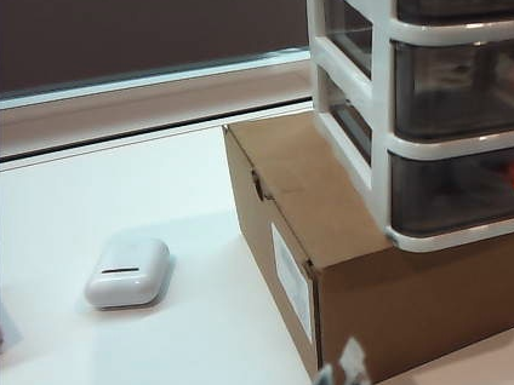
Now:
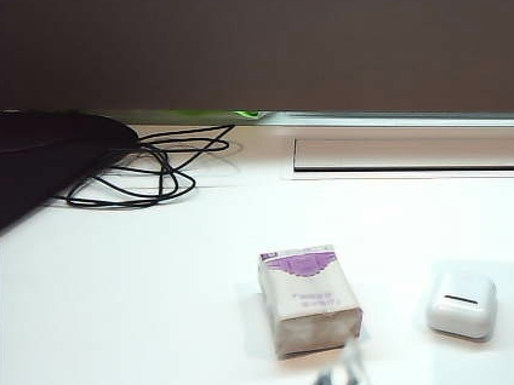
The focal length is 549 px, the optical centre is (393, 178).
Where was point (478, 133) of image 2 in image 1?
[178, 89]
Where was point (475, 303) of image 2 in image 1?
[137, 270]
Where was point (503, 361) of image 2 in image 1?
[174, 317]
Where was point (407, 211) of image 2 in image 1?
[85, 189]
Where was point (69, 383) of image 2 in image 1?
out of view
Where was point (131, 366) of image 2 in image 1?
out of view
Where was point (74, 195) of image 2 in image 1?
out of view
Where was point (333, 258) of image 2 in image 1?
out of view
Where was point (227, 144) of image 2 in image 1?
out of view
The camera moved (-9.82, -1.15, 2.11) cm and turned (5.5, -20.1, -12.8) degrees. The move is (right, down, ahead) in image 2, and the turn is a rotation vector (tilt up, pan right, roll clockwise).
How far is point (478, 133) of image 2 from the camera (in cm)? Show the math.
Match in image 1: (178, 89)
Lens distortion: small
Corrected for the turn = (178, 89) rotated by (-5.5, 20.1, 12.8) degrees = (398, 125)
Shift in x = 398 - 478 = -80 px
Pixels from centre = 398 - 393 = 5 px
Depth = (focal length × move right - pixels from centre × move ahead) / shift = (549 × (-9.82) - 5 × 2.11) / (-80) = (-5391.18 - 10.55) / (-80) = -5401.73 / (-80) = 67.5 cm
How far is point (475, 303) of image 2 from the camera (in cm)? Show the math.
Match in image 1: (137, 270)
Lens distortion: small
Corrected for the turn = (137, 270) rotated by (-5.5, 20.1, 12.8) degrees = (324, 279)
Shift in x = 324 - 475 = -151 px
Pixels from centre = 324 - 393 = -69 px
Depth = (focal length × move right - pixels from centre × move ahead) / shift = (549 × (-9.82) - (-69) × 2.11) / (-151) = (-5391.18 - (-145.59)) / (-151) = -5245.59 / (-151) = 34.7 cm
